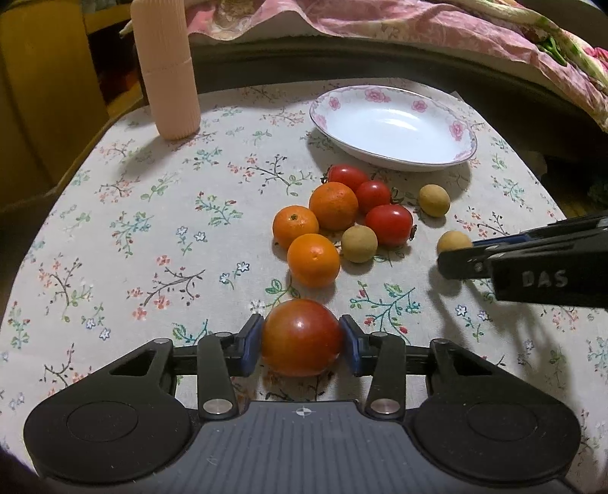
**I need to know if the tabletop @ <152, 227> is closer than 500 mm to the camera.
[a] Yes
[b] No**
a

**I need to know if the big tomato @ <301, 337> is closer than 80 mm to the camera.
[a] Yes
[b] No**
b

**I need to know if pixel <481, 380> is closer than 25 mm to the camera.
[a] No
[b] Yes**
a

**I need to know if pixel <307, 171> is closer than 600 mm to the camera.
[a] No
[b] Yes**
b

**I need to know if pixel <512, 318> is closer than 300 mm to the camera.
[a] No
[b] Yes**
b

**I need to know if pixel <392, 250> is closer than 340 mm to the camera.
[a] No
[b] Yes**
b

